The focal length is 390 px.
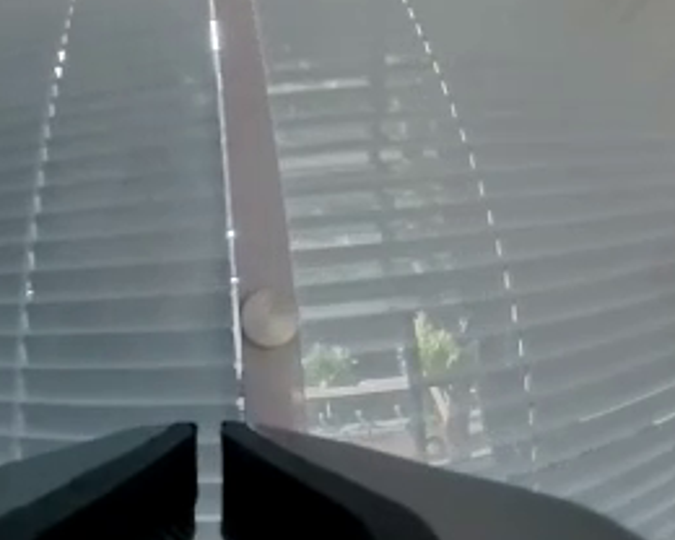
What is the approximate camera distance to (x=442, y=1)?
1.250 feet

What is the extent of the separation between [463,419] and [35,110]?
1.436 feet

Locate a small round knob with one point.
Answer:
(263, 318)

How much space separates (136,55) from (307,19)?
169 millimetres

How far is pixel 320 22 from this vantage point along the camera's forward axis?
343 mm

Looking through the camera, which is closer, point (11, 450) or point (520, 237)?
point (11, 450)

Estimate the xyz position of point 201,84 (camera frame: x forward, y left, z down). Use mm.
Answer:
(303, 110, -162)

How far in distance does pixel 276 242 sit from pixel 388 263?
0.082m

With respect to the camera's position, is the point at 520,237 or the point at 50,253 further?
the point at 520,237

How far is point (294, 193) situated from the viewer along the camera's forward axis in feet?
0.957

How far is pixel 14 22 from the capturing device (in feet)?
0.938

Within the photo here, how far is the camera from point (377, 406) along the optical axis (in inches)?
10.51

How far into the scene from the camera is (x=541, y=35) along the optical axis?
15.42 inches

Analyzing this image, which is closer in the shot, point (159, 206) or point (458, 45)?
point (159, 206)

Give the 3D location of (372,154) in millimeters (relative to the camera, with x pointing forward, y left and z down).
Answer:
(316, -30, -91)

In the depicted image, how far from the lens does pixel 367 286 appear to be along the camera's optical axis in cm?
28.7

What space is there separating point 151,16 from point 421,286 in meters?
0.355

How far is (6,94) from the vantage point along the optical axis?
0.265 meters
